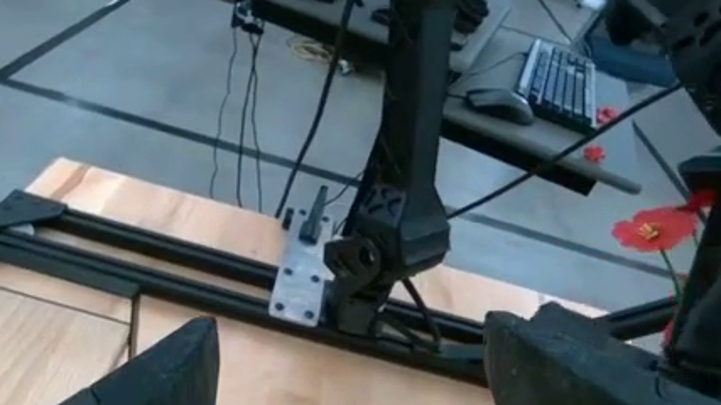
Give me the range from the camera to the surface at column 149, row 130.
7.6 ft

Measure the straight-line distance from the surface at column 252, row 152 to the surface at column 699, row 172.
7.2 ft

Which is further off, the surface at column 466, row 328 or the surface at column 252, row 152?
the surface at column 252, row 152

which is deeper the surface at column 509, row 70 or the surface at column 233, row 181
the surface at column 233, row 181

How far is it from the surface at column 466, row 328 over to the surface at column 509, row 70?
2.4 ft

